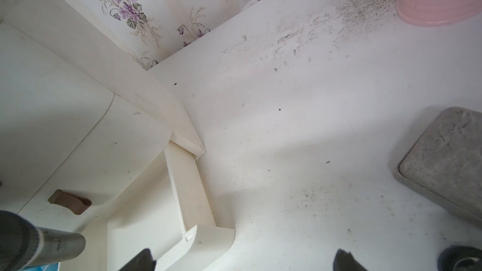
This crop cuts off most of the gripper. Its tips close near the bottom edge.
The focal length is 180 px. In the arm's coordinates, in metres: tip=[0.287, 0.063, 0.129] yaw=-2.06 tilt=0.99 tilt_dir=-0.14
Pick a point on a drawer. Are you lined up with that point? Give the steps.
Drawer: at (188, 187)
Spot straight below the gripper: (294, 254)
Offset right in the picture ≈ -0.115 m
Offset up in the picture ≈ 0.070 m
Picture right, in the arm's axes = (cos(yaw), sin(yaw)) = (cos(-2.06), sin(-2.06)) = (-0.470, -0.883)
Picture up, in the arm's axes = (-sin(yaw), cos(yaw)) = (0.883, -0.470)
Move = offset right × picture right + offset up × picture up = -0.115 × (-0.470, -0.883) + 0.070 × (0.883, -0.470) = (0.116, 0.069) m
New position = tip + move = (0.287, 0.063) + (0.116, 0.069) = (0.403, 0.132) m
Length of the move = √(0.116² + 0.069²) = 0.135 m
Lined up (within 0.02 m)? 0.135 ≥ 0.02, so no
